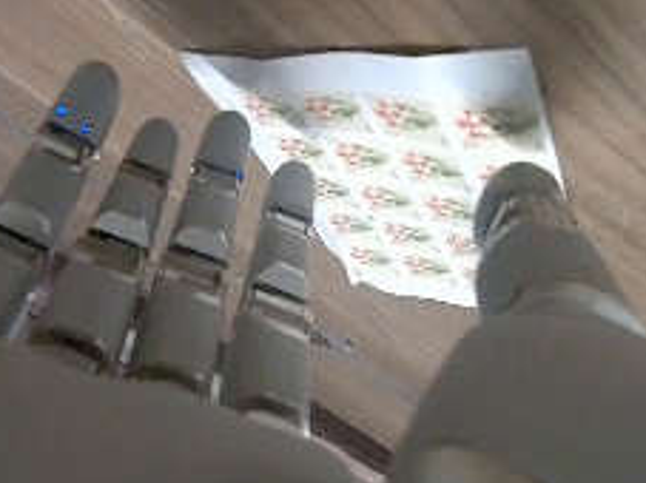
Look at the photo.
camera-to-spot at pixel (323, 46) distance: 0.167 meters.
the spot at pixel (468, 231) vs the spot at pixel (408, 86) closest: The spot at pixel (408, 86).
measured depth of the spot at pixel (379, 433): 0.706 meters.
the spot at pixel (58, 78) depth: 0.267 meters.
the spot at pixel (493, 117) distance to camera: 0.160 meters.
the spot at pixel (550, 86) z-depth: 0.145 meters.
